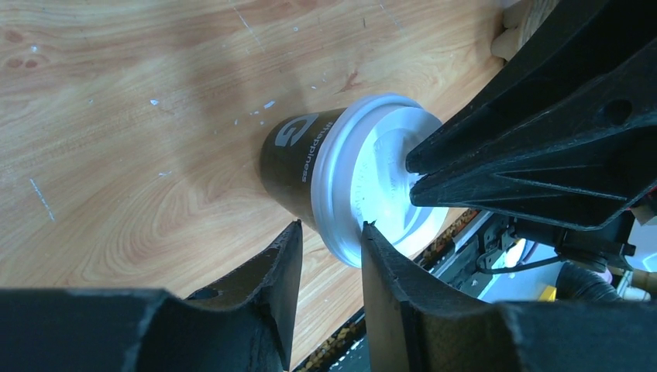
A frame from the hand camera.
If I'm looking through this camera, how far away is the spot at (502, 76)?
It's about 13.3 centimeters away.
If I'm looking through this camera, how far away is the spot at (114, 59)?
It's about 16.7 centimeters away.
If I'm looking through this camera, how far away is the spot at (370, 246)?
It's about 11.2 centimeters away.
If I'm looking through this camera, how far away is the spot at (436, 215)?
It's about 18.6 centimeters away.
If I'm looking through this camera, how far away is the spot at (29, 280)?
It's about 16.3 centimeters away.
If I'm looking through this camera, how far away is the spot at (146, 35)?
It's about 17.3 centimeters away.
